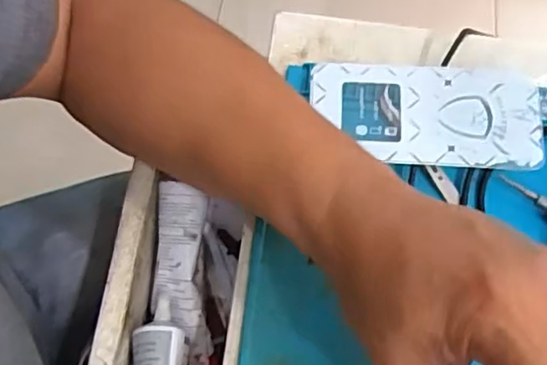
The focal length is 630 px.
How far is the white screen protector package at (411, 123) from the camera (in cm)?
41.0
